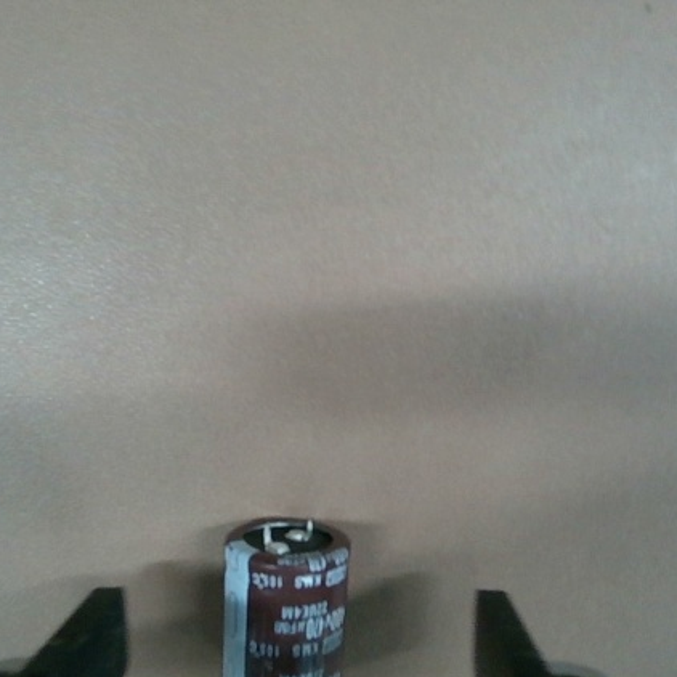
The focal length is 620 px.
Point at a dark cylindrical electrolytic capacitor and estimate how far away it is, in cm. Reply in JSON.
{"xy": [286, 584], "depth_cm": 13.6}
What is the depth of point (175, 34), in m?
0.148
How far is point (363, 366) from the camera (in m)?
0.161
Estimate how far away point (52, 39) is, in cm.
14.7
